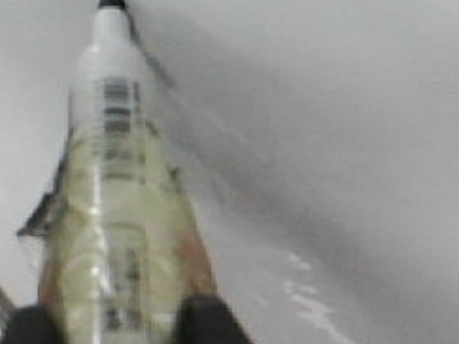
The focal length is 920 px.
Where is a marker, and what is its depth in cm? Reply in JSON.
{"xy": [125, 259], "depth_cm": 11.5}
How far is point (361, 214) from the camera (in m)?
0.15
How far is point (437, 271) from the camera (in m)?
0.15
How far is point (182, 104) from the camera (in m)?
0.17
